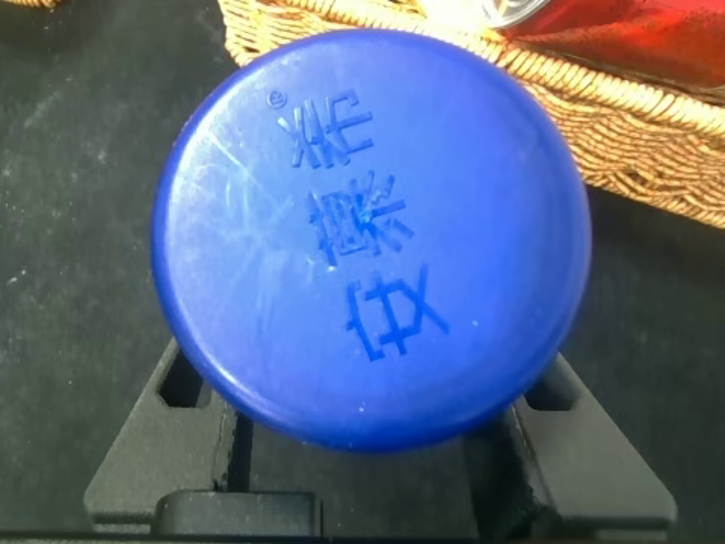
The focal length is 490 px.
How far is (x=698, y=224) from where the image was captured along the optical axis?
23.5 cm

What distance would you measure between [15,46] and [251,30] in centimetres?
14.0

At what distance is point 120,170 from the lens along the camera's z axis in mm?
233

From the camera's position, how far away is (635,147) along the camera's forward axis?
20.0cm

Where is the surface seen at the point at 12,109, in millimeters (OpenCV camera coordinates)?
(-183, -85, 238)

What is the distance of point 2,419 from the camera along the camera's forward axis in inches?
8.27

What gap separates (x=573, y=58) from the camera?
17.8 cm

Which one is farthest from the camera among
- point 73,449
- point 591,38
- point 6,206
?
point 6,206

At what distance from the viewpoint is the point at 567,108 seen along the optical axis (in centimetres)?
19.1

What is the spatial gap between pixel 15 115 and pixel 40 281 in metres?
0.091

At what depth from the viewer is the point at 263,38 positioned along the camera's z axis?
218 mm

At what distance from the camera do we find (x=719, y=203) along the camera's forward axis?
8.56 inches

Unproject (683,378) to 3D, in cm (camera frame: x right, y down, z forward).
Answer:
(13.5, 4.5, 22.1)

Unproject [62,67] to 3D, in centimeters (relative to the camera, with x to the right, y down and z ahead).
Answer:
(-15.8, -10.8, 24.3)

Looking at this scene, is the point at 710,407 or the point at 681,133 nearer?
the point at 681,133

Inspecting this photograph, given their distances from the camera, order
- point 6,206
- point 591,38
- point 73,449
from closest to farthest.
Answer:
point 591,38
point 73,449
point 6,206

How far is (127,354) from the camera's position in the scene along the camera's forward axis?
0.217 meters

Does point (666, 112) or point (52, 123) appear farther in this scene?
point (52, 123)

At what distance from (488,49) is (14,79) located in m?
0.239

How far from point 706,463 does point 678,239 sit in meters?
0.095

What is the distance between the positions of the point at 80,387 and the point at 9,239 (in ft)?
0.275

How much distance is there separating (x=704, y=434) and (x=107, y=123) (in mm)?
307
